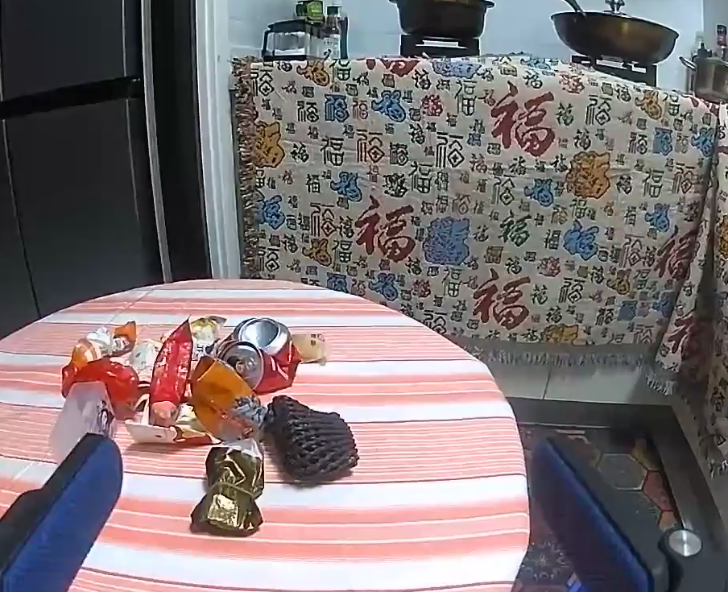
* **the spot at pixel [356, 135] z-depth:** 87.6 centimeters
* **distance from camera to the spot at pixel [81, 223]:** 98.4 centimeters
* **nearest pick (the spot at pixel [38, 261], the spot at pixel [196, 22]):** the spot at pixel [196, 22]
* **distance camera to the spot at pixel [51, 454]:** 39.1 centimeters
* **range the spot at pixel [81, 223] to the spot at pixel [356, 135]:** 64.7 centimeters
* **the spot at pixel [688, 329] camera range:** 84.6 centimeters
* **depth at the spot at pixel [235, 226]:** 98.9 centimeters
